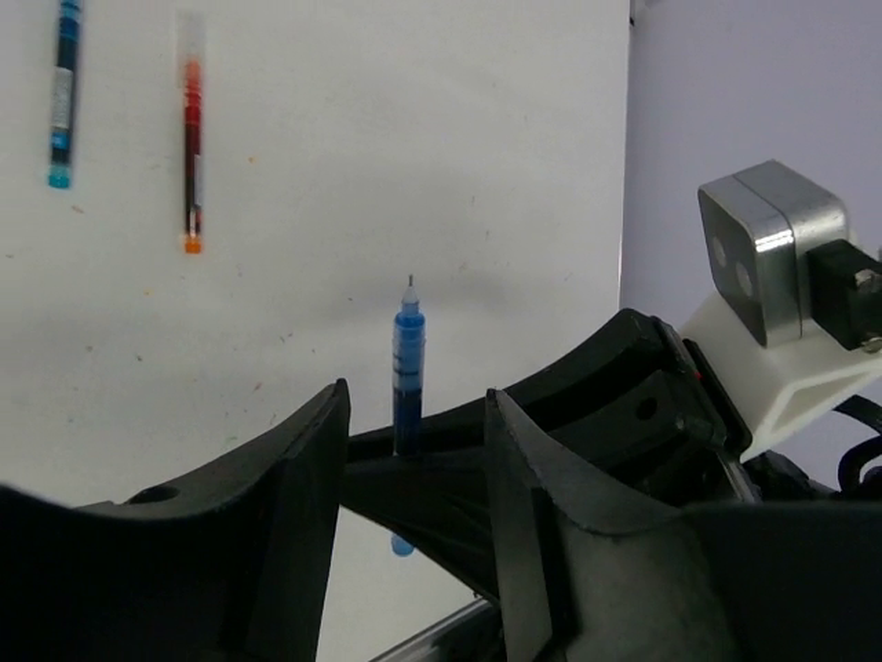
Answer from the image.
- Horizontal alignment with the blue pen at pixel x=69, y=24 requires moving which way, left or right?
- Left
- I want to know how far the blue pen at pixel x=69, y=24 is from the camera. [cm]
- Around 27.4 cm
